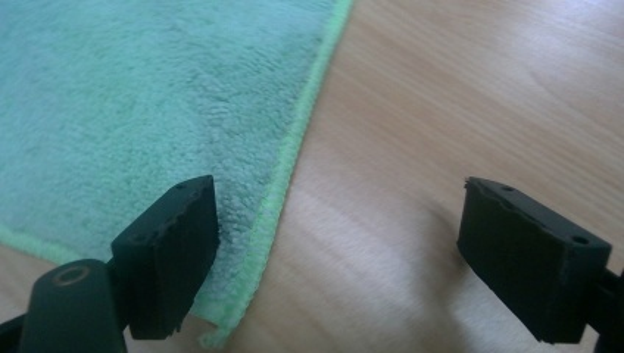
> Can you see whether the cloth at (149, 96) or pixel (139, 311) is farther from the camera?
the cloth at (149, 96)
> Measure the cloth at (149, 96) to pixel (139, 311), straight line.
9.0 centimetres
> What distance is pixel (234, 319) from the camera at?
9.4 centimetres
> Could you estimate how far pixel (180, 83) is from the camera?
12.7 centimetres
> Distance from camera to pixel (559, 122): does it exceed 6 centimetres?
yes
